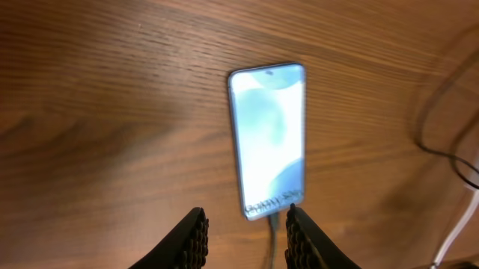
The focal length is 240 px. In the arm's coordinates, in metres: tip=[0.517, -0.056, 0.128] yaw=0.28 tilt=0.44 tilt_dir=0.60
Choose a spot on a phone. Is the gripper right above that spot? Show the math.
Phone: at (266, 88)
Spot straight below the gripper: (177, 130)
Gap right in the image: about 0.077 m
Gap up in the image: about 0.033 m
Image right, in the arm's axes = (cos(yaw), sin(yaw)) = (cos(0.28), sin(0.28)) = (0.961, 0.276)
Image up, in the arm's axes = (-sin(yaw), cos(yaw)) = (-0.276, 0.961)
Move = gap right * image right + gap up * image up = 0.077 * (0.961, 0.276) + 0.033 * (-0.276, 0.961) = (0.065, 0.053) m
Goal = tip + move = (0.517, -0.056) + (0.065, 0.053) = (0.582, -0.003) m
Distance to move = sqrt(0.065^2 + 0.053^2) = 0.084 m
Lined up (within 0.02 m)? 0.084 >= 0.02, so no
